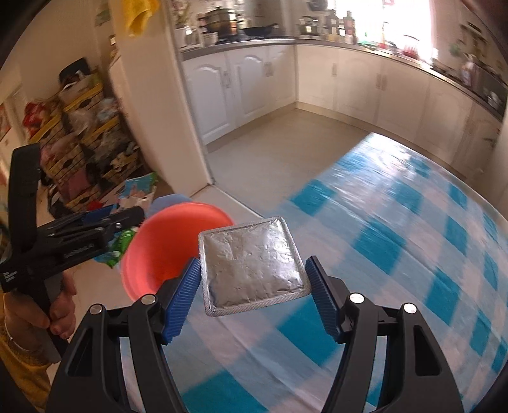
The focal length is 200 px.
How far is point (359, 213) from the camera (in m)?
0.22
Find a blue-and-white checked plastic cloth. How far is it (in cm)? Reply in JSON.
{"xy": [387, 221], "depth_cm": 20.5}
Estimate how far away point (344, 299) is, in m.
0.07
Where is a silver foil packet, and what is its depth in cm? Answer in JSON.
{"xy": [253, 267], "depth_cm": 11.2}
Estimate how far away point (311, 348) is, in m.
0.13
